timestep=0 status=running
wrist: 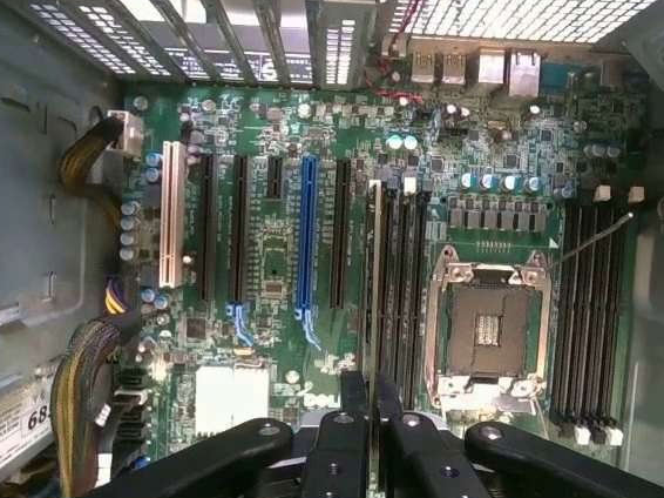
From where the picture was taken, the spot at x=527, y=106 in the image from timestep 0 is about 282 mm away.
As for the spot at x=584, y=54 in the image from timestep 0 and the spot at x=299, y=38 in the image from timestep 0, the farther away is the spot at x=584, y=54 in the image from timestep 0.
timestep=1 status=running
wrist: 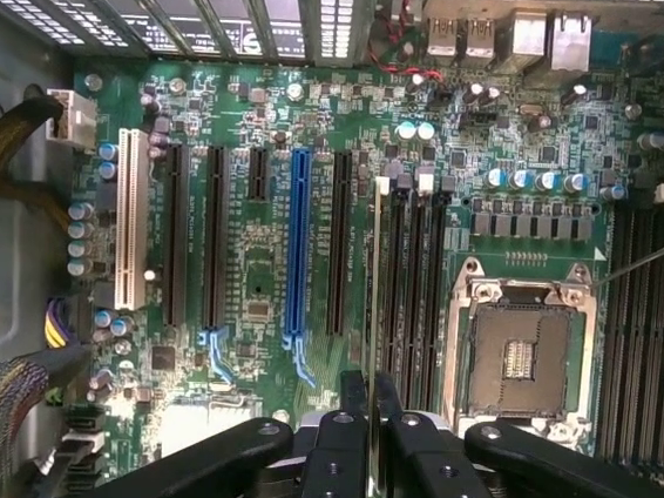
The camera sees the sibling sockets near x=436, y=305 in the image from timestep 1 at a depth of 229 mm.
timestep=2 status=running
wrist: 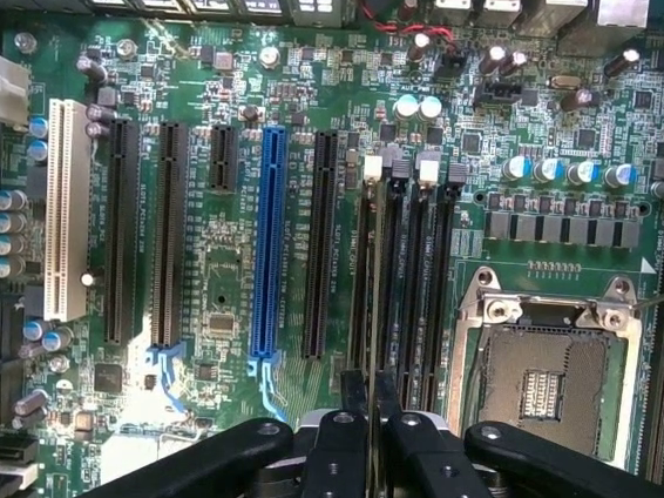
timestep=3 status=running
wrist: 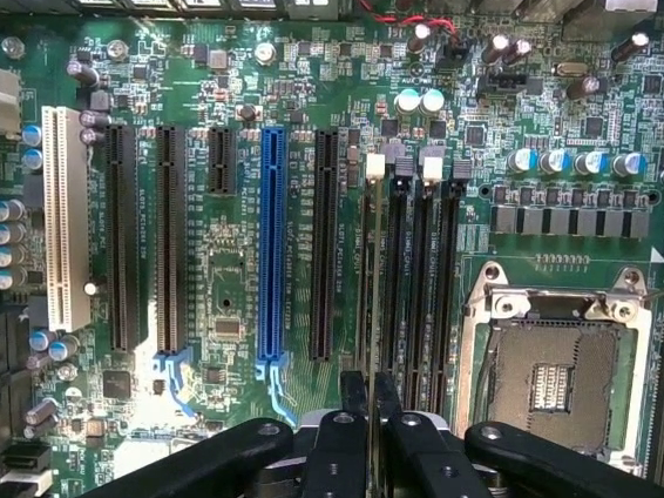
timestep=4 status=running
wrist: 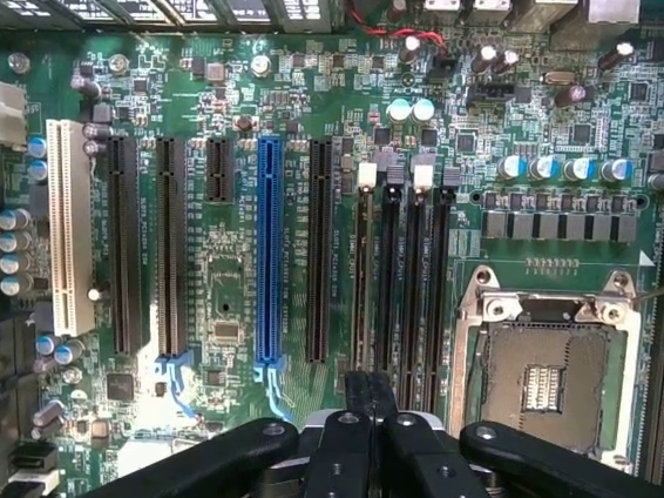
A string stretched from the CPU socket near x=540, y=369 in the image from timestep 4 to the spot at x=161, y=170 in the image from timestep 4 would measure 174 mm.
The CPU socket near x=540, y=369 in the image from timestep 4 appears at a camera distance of 191 mm.
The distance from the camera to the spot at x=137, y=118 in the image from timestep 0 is 268 mm.
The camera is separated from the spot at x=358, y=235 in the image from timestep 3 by 184 mm.
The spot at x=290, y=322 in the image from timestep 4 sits 194 mm from the camera.
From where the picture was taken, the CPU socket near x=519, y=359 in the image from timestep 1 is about 235 mm away.
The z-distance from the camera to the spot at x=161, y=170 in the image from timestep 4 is 181 mm.
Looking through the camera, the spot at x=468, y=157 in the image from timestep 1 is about 231 mm away.
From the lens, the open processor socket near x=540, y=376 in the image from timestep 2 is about 188 mm away.
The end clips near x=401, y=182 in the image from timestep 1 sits 212 mm from the camera.
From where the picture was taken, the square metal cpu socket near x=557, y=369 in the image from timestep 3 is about 187 mm away.
